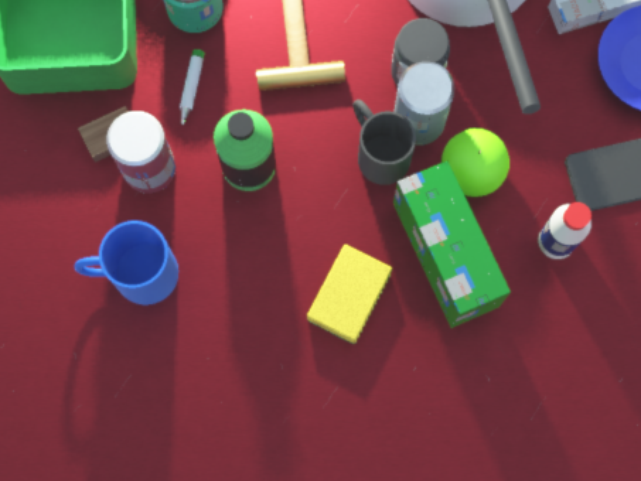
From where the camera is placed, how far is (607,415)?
1404 mm

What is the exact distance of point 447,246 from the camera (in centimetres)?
135.5

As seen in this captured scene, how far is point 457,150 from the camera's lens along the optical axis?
141.0 centimetres

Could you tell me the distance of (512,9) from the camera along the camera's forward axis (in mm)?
1516

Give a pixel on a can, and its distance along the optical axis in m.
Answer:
[425,99], 1.370 m

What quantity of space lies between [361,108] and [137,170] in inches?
10.92

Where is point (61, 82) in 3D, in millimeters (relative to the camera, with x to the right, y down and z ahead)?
(-323, -197, 1473)

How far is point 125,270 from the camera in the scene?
1.44 metres

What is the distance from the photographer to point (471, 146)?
1406 millimetres

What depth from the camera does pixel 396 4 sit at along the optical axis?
153.1 cm

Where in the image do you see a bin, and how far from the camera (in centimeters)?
(61, 23), 152.2 centimeters

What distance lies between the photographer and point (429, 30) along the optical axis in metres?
1.42

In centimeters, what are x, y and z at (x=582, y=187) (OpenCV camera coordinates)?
(32.7, -6.6, 146.3)
